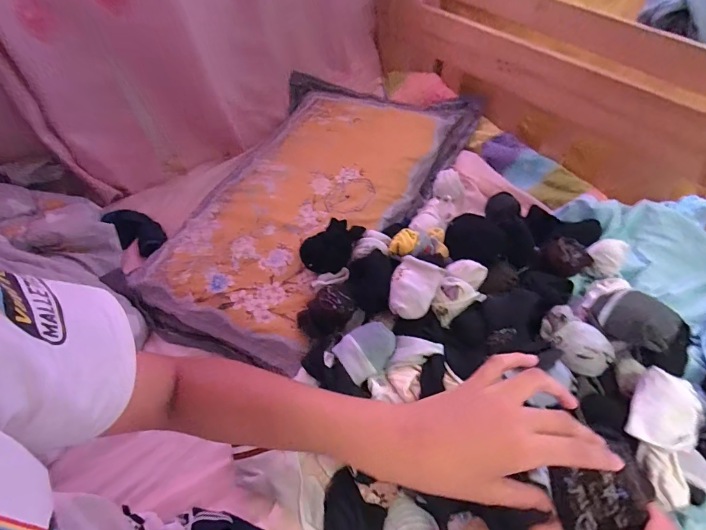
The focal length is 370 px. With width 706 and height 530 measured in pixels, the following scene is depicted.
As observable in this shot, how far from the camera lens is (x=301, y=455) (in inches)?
20.72

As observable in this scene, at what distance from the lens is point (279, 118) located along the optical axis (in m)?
1.112

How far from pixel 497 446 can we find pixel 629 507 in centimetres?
10.4

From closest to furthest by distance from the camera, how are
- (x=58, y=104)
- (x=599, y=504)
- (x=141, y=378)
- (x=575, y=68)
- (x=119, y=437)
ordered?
(x=599, y=504) < (x=141, y=378) < (x=119, y=437) < (x=575, y=68) < (x=58, y=104)

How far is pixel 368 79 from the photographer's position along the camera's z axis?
1.228 metres

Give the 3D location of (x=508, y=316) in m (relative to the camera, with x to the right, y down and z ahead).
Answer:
(0.222, 0.074, 0.528)

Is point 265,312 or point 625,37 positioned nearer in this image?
point 265,312

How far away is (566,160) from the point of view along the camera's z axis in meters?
0.793

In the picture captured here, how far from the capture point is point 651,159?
2.318 feet

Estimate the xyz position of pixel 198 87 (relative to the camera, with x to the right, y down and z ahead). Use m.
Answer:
(-0.367, -0.422, 0.878)

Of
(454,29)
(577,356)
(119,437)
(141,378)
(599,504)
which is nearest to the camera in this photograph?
(599,504)

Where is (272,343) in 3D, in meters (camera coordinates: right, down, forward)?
(-0.128, 0.125, 0.591)

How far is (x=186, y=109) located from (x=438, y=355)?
2.873 feet

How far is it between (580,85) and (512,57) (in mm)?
145

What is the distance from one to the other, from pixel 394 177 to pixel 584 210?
1.170ft

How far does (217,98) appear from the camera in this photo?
2.958ft

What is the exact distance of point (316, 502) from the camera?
489mm

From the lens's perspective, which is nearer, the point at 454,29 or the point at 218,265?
the point at 218,265

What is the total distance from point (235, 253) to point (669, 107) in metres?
0.817

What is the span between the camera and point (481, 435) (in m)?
0.261

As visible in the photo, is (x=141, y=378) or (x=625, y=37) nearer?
(x=141, y=378)

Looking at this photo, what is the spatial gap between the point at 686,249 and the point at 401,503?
60.6 centimetres

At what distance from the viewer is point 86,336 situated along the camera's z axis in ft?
0.947
